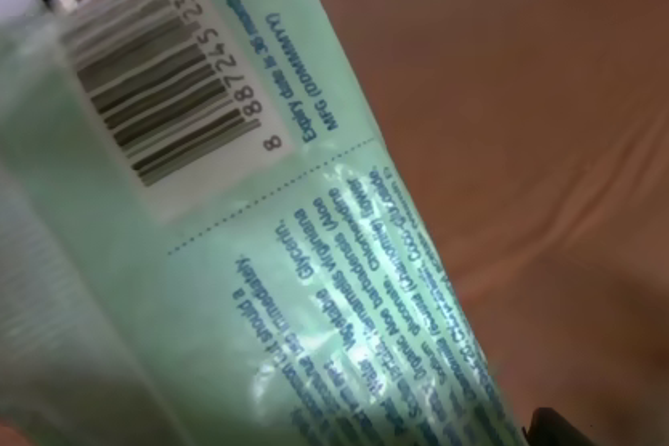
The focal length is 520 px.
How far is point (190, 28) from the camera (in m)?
0.061
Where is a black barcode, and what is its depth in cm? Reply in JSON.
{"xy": [172, 117], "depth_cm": 6.0}
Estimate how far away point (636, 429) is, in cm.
38.4
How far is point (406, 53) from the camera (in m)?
0.401
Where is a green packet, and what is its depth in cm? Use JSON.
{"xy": [154, 254], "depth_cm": 6.0}
